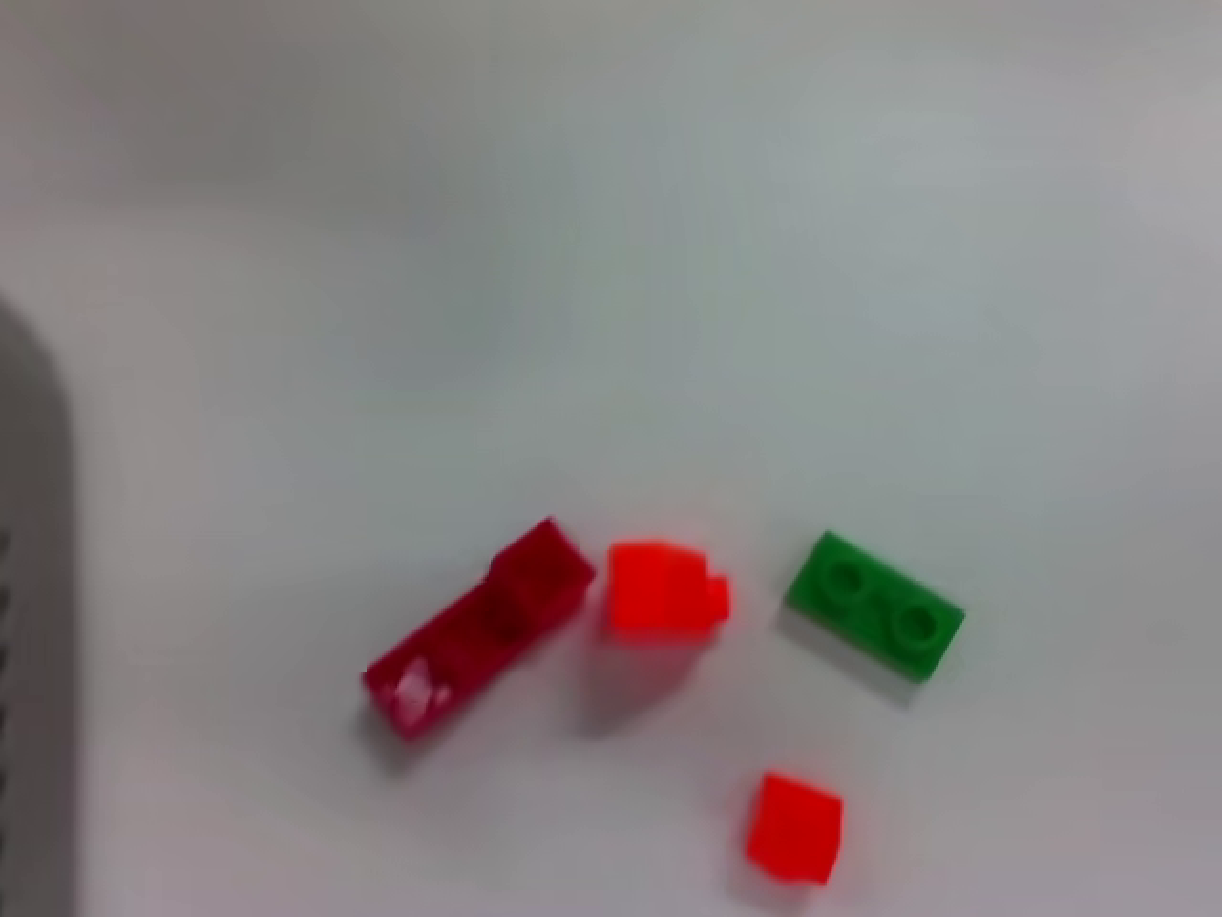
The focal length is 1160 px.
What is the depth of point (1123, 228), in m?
0.251
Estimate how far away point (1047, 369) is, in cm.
24.5
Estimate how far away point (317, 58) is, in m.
0.271
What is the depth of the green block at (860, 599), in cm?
21.5
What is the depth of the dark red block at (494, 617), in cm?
22.6
